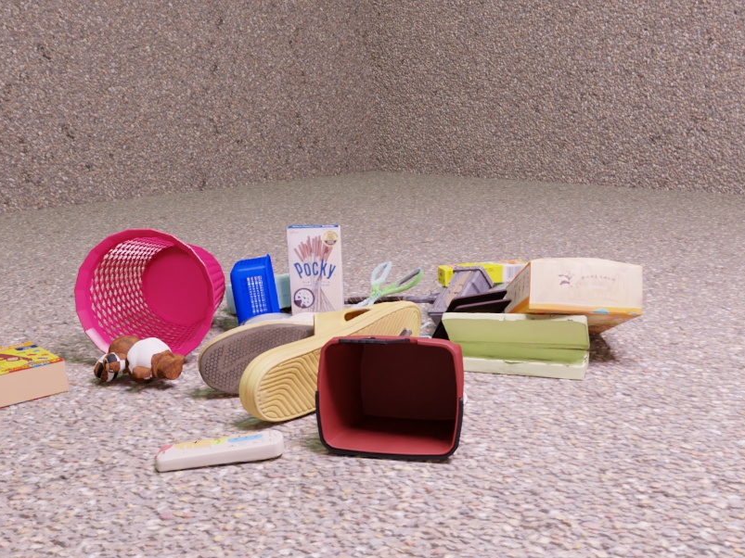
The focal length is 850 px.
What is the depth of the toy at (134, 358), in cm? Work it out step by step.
Edges: (97, 361), (185, 361)
Real size ≈ 11.0 cm
Size in pixels = 185 - 97 = 88 px
Distance from the camera = focal length * real size / size in pixels = 850 * 11.0 / 88 = 106.2 cm
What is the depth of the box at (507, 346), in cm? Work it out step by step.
Edges: (446, 337), (589, 341)
Real size ≈ 18.4 cm
Size in pixels = sqrt((589 - 446)^2 + (341 - 337)^2) = 143 px
Distance from the camera = focal length * real size / size in pixels = 850 * 18.4 / 143 = 109.4 cm
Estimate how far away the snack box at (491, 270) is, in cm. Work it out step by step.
Edges: (437, 275), (521, 270)
Real size ≈ 13.8 cm
Size in pixels = sqrt((521 - 437)^2 + (275 - 270)^2) = 84 px
Distance from the camera = focal length * real size / size in pixels = 850 * 13.8 / 84 = 139.6 cm
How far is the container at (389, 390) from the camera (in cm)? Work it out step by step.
Edges: (315, 398), (463, 398)
Real size ≈ 14.5 cm
Size in pixels = 463 - 315 = 148 px
Distance from the camera = focal length * real size / size in pixels = 850 * 14.5 / 148 = 83.3 cm
